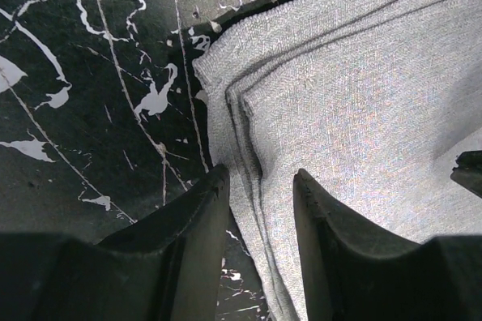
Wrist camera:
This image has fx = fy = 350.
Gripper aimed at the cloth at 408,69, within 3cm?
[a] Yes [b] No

[b] No

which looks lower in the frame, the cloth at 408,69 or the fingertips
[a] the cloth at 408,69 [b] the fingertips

[b] the fingertips

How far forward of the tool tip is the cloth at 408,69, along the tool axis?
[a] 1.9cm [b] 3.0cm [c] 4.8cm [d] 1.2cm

[c] 4.8cm

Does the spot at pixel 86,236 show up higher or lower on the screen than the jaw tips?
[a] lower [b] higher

[a] lower

